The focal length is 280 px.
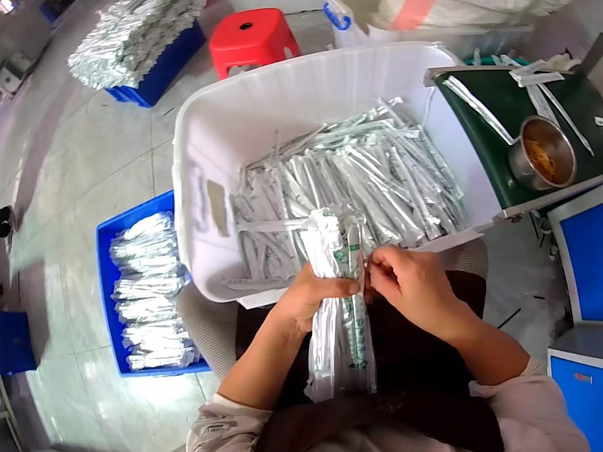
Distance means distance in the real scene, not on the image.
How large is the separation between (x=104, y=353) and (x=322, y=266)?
1.242 m

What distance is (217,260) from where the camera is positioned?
62.0 cm

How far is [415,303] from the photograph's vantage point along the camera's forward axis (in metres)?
0.245

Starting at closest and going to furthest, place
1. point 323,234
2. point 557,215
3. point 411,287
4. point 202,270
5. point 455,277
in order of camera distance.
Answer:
1. point 411,287
2. point 323,234
3. point 455,277
4. point 202,270
5. point 557,215

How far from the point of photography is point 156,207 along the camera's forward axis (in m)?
0.815

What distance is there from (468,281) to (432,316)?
0.253 meters

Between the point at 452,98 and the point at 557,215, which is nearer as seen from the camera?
the point at 452,98

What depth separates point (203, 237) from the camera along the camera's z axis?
588 mm

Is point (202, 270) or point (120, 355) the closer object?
point (202, 270)

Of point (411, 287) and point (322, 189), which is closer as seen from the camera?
point (411, 287)

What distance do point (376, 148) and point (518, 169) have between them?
0.389m

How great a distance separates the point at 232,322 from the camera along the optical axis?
0.476 meters

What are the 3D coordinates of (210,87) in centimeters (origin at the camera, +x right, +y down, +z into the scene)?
(-21.5, -32.0, 56.7)

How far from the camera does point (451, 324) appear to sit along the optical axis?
23.5cm

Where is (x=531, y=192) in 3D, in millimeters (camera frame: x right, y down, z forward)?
(417, -68, 379)

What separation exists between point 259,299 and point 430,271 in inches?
12.37

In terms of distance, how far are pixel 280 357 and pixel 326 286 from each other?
0.375 feet

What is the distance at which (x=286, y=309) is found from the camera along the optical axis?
0.302 m

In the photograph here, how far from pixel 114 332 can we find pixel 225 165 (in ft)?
2.159

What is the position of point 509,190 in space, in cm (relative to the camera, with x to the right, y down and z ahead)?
(37.7, -6.9, 40.4)

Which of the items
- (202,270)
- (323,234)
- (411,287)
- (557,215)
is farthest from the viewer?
(557,215)

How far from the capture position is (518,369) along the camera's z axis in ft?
0.735

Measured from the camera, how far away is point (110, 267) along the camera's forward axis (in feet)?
2.628
